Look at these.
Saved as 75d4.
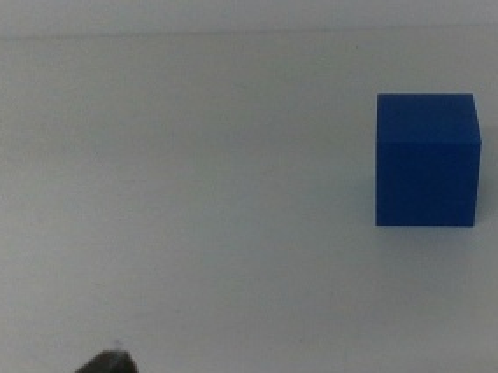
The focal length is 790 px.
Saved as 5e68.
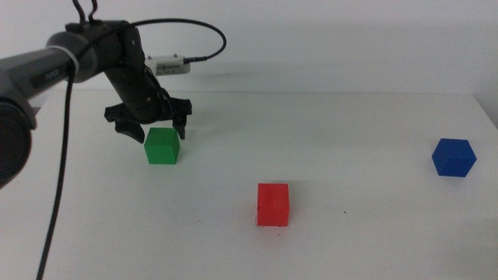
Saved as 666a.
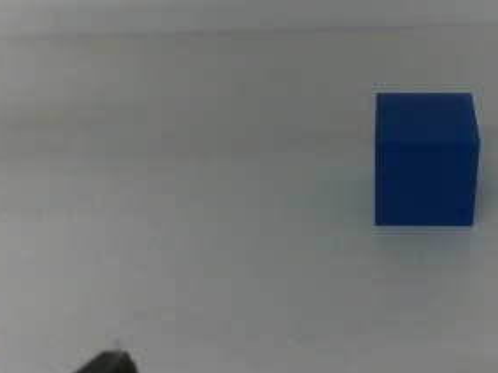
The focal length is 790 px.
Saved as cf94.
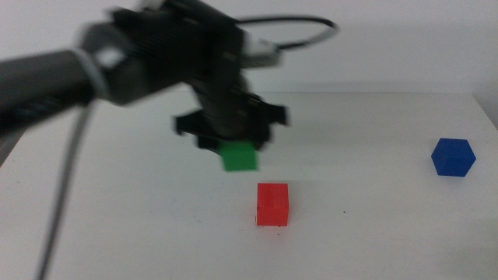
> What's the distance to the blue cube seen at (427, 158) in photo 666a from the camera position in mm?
362 mm
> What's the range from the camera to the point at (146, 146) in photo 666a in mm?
477 mm
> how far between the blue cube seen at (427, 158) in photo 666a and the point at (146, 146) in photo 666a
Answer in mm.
184 mm
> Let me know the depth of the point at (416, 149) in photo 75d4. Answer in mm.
360 mm
